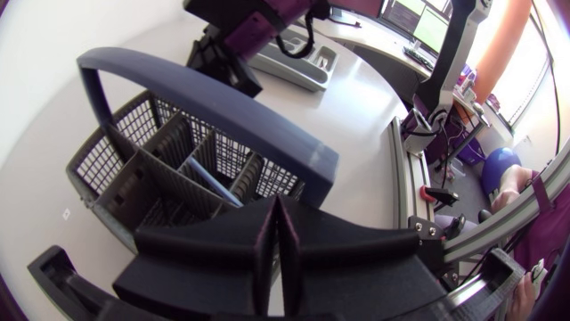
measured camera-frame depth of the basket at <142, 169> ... 19 cm
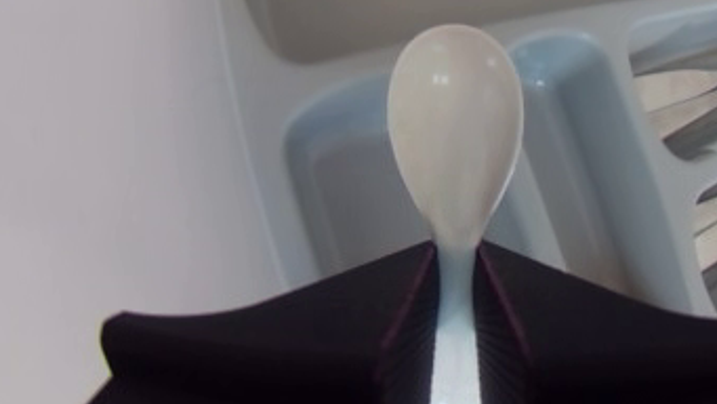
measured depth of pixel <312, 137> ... 15 cm
